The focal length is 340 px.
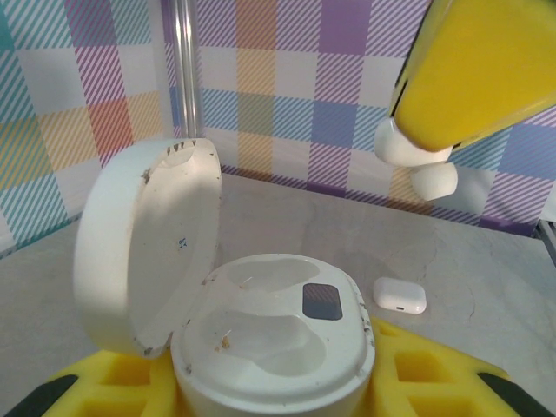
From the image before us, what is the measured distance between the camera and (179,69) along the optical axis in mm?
742

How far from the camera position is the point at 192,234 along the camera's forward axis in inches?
3.23

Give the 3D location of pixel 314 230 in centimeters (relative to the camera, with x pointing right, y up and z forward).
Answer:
(6.8, -3.4, 55.3)

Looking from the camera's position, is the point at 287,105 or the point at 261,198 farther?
the point at 287,105

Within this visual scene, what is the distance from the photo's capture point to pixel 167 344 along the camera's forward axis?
63 mm

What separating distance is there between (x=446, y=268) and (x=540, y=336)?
0.13 m

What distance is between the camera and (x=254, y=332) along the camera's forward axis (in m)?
0.06

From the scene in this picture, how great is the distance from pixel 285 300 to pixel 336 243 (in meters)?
0.46

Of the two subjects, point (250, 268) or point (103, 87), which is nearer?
point (250, 268)

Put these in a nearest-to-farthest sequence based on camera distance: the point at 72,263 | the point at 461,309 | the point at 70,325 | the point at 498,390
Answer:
the point at 498,390 → the point at 70,325 → the point at 461,309 → the point at 72,263

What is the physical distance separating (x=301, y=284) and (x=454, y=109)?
0.06 m

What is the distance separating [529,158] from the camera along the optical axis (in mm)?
577

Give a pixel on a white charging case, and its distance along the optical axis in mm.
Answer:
[273,334], 64 mm

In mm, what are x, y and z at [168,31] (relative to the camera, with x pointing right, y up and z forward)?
(-217, 371, 706)

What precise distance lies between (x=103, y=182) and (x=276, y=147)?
729 mm

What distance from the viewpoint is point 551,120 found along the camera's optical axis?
0.54 metres

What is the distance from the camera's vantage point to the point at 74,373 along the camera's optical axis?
0.197 ft

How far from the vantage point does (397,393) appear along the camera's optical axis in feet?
0.18
